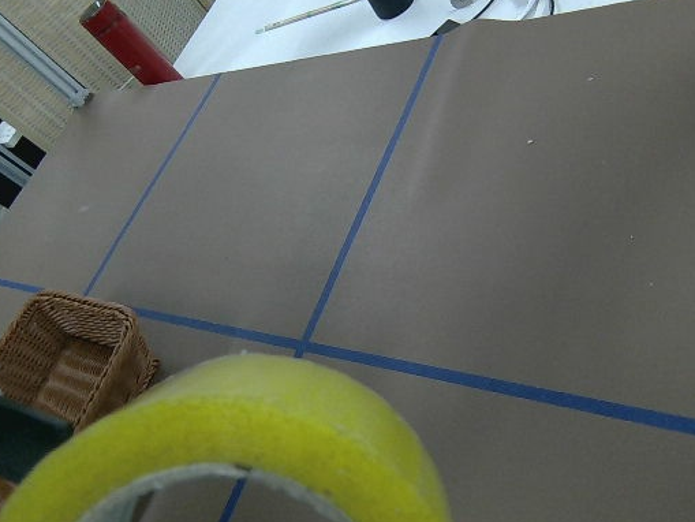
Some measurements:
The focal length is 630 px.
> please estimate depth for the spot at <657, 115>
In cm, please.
50.6cm
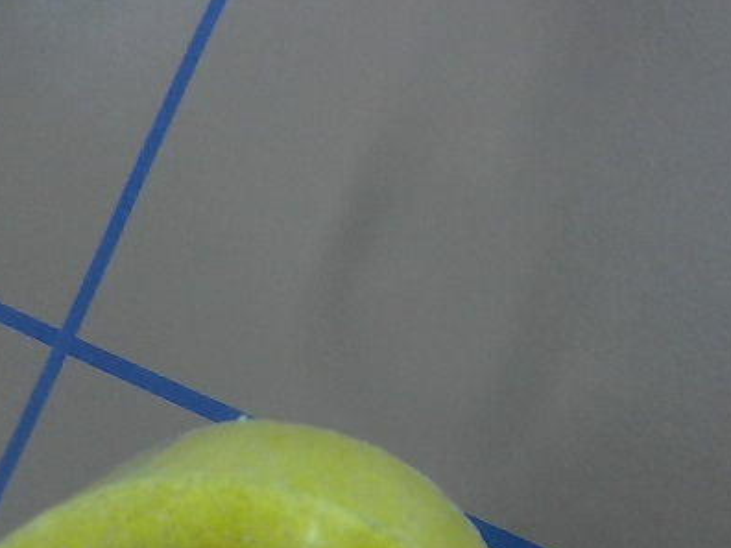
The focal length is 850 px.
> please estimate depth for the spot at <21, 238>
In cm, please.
49.0cm
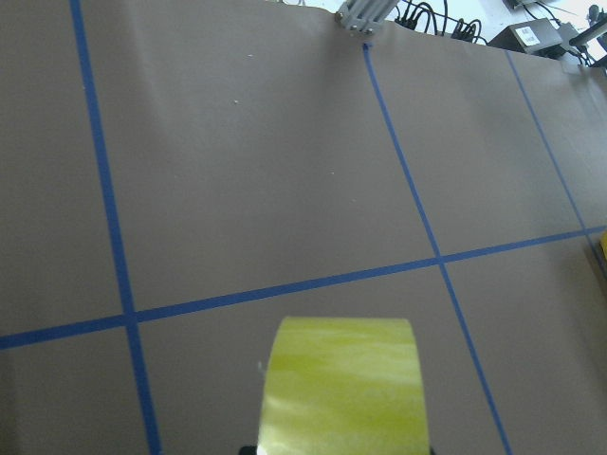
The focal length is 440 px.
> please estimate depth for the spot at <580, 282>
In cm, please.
73.4cm
